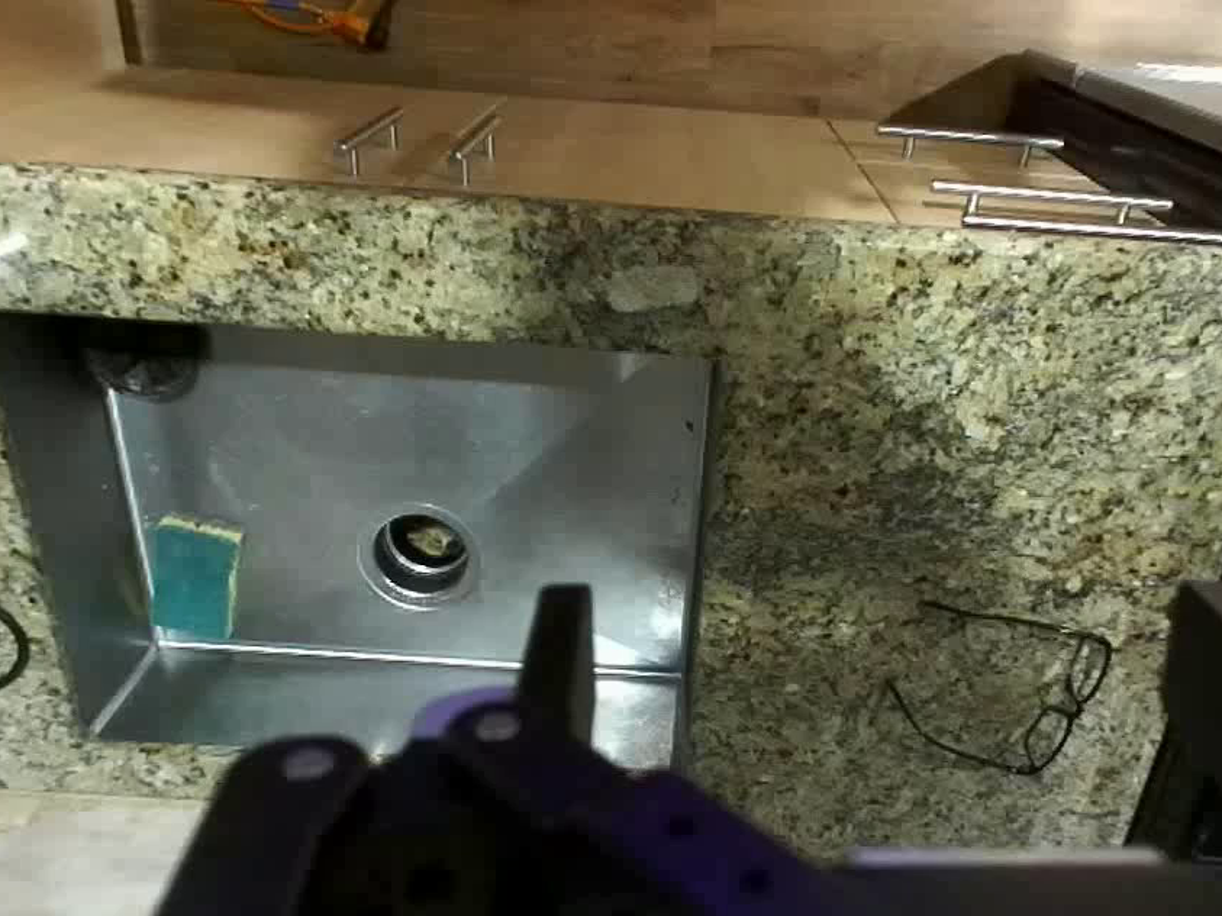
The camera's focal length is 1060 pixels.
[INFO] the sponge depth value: 978 mm.
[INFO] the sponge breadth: 75 mm.
